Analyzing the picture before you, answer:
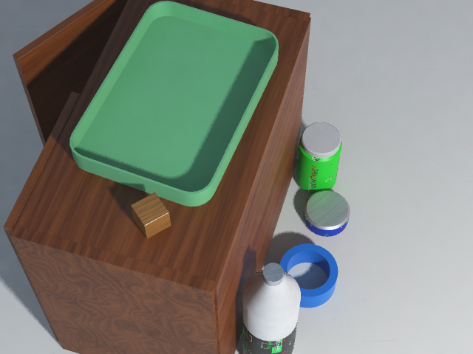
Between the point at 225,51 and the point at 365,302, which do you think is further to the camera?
the point at 365,302

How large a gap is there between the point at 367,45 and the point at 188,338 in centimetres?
86.0

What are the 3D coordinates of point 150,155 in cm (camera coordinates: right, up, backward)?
(-12.1, 3.0, -126.4)

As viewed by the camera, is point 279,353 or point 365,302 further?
point 365,302

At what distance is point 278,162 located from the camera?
1.473 metres

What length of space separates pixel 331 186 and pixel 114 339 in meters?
0.526

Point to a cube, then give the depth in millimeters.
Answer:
(151, 215), 1174 millimeters

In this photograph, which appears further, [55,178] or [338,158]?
[338,158]

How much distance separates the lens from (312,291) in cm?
155.9

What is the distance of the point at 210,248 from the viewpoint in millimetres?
1189

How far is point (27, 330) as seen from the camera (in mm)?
1574

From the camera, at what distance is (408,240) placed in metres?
1.665

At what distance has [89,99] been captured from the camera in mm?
1320

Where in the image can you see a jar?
(318, 157)

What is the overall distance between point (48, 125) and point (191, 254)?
0.469 m

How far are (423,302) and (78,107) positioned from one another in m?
0.713

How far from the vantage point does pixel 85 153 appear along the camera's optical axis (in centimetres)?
126.6

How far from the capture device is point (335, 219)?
164.9 centimetres

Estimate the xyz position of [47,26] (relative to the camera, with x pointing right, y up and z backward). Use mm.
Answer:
(-410, 328, -1945)
